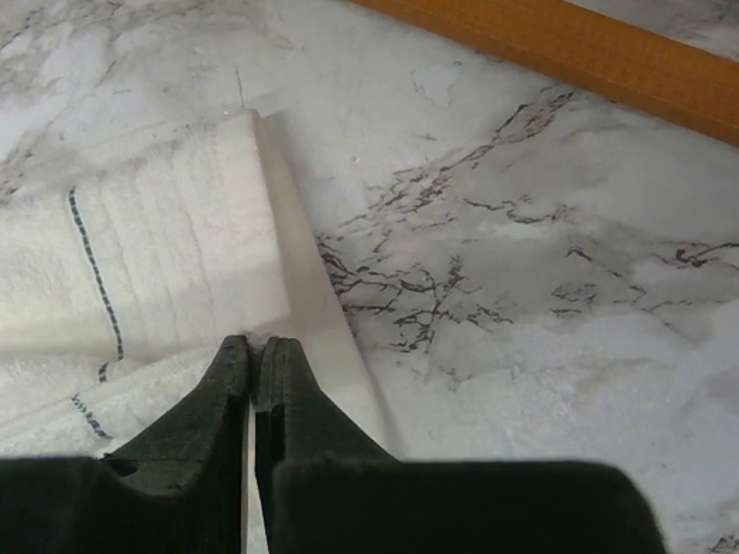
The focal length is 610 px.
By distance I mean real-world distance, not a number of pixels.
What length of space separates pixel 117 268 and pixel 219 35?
0.297 feet

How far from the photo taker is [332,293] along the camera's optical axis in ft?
0.703

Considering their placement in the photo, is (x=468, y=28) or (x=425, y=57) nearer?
(x=468, y=28)

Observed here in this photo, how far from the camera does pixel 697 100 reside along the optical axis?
7.25 inches

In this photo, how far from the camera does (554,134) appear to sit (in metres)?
0.210

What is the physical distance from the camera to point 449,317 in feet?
0.706

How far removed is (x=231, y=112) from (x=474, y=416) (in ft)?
0.449

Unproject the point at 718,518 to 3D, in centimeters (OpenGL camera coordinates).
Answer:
(11.4, -7.9, -21.5)

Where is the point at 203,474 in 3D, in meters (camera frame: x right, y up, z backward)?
(-0.019, -0.023, -0.069)

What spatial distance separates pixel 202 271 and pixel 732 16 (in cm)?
18.7

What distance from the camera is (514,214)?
212 millimetres

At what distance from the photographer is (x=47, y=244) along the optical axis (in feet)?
0.674

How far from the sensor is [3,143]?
219 millimetres

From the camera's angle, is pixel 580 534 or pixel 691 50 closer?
pixel 580 534

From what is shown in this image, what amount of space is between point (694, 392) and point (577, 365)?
0.037m

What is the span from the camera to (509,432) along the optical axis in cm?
21.7

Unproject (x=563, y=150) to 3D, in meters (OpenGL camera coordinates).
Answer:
(0.063, 0.042, -0.210)

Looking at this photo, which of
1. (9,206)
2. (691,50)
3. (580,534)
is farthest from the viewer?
(9,206)

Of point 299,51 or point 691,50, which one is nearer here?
point 691,50

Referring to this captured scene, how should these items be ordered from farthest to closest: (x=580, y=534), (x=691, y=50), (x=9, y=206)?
(x=9, y=206)
(x=691, y=50)
(x=580, y=534)

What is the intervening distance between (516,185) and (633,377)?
7.4cm

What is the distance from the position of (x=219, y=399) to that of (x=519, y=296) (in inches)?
5.42

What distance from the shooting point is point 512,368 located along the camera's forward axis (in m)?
0.215
